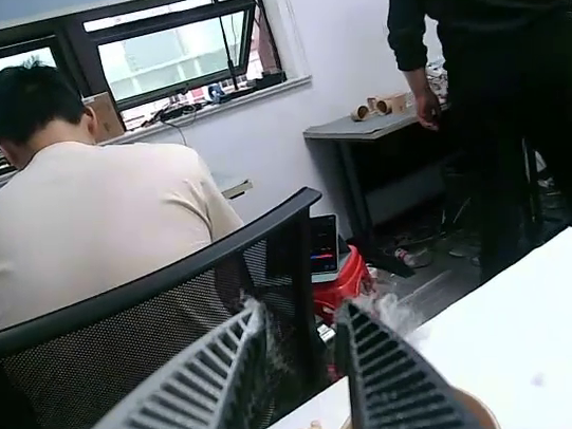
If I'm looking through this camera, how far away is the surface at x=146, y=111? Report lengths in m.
The surface at x=146, y=111 sits about 1.77 metres away.
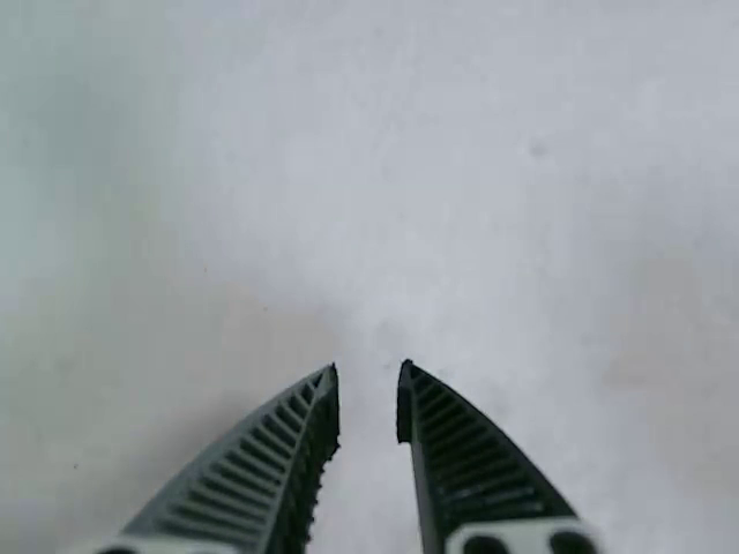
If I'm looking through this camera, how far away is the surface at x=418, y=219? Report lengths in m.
The surface at x=418, y=219 sits about 0.15 metres away.
